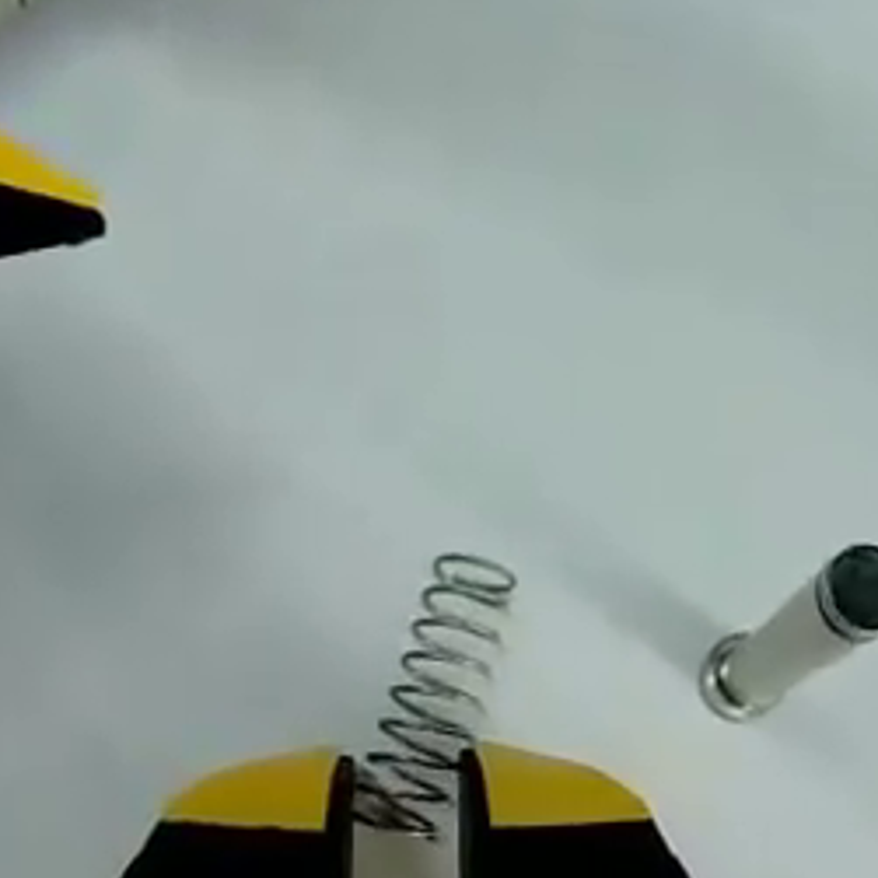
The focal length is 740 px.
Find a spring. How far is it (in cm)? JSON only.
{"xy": [439, 704], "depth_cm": 12.9}
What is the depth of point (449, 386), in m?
0.163
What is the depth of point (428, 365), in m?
0.167
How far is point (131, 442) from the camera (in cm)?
17.1
